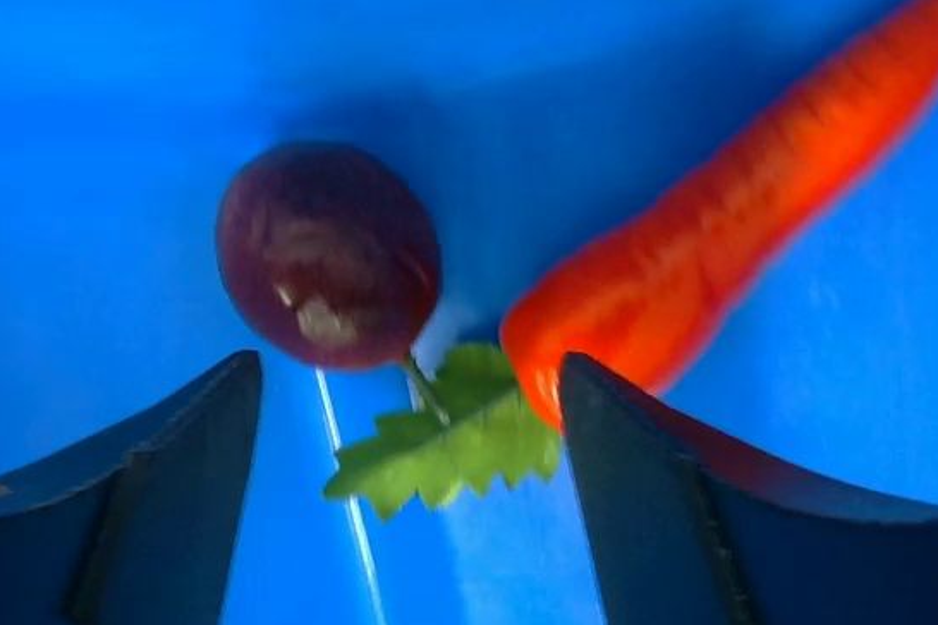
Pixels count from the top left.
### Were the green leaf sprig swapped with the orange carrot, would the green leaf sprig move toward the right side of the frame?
yes

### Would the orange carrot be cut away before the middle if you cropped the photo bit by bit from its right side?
yes

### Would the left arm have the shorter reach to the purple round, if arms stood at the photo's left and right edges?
yes

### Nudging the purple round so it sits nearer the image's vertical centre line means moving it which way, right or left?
right

